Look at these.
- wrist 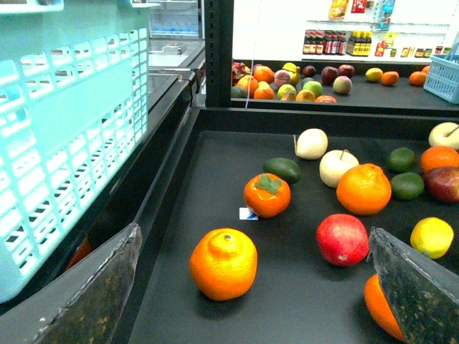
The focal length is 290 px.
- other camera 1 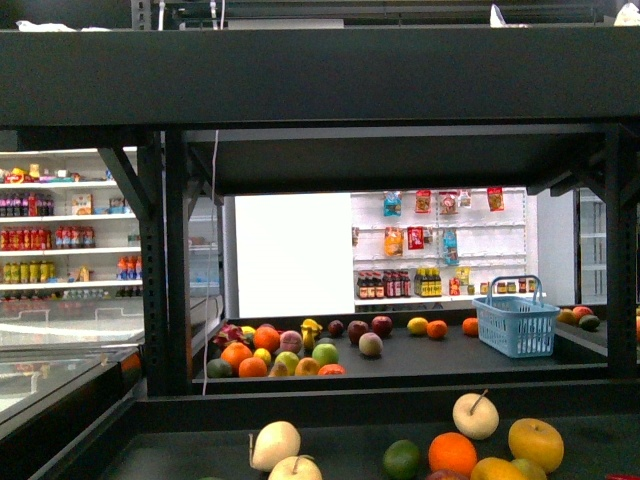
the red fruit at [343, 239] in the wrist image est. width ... 81 mm
